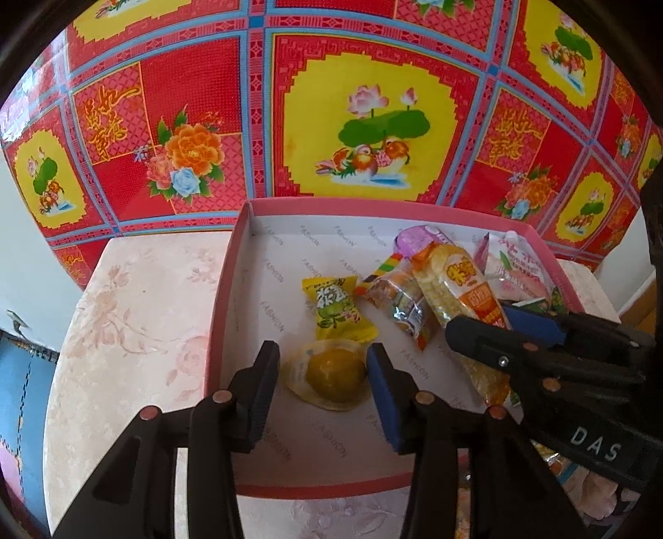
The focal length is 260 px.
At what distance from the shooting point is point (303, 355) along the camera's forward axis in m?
0.127

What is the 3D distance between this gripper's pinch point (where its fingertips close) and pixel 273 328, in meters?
0.030

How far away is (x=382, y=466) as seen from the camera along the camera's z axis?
0.321ft

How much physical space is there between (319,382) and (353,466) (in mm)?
47

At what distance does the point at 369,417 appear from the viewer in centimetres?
11.4

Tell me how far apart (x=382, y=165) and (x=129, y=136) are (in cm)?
18.1

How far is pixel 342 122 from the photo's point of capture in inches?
5.30

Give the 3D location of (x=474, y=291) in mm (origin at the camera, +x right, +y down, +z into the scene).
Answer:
(83, 5, 118)

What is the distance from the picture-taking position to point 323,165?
0.159 m

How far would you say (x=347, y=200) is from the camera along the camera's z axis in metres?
0.176

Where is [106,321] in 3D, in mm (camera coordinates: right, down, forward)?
(-150, 27, 128)

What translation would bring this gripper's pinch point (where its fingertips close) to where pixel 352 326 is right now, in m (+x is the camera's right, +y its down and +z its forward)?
(0.017, -0.011, 0.000)

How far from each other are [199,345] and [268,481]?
0.084 m

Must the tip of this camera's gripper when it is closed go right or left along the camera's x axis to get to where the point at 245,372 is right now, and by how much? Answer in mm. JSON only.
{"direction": "left", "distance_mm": 30}

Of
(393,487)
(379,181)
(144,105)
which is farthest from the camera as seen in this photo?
(379,181)

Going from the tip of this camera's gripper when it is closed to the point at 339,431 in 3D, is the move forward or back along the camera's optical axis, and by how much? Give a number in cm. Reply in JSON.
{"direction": "back", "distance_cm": 2.1}

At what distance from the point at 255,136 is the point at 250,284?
3.78 inches

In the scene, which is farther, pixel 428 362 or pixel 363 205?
pixel 363 205

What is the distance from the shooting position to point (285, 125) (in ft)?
0.439

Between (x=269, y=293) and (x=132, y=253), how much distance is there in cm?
13.1

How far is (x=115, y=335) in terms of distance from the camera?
124 millimetres

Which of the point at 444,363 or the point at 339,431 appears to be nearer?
the point at 339,431

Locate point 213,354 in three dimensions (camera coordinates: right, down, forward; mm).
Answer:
(-47, 32, 101)

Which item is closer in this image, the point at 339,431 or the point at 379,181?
the point at 339,431

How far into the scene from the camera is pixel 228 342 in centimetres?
12.1

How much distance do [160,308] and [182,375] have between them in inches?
2.01

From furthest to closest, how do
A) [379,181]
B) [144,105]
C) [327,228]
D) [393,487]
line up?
[327,228], [379,181], [144,105], [393,487]
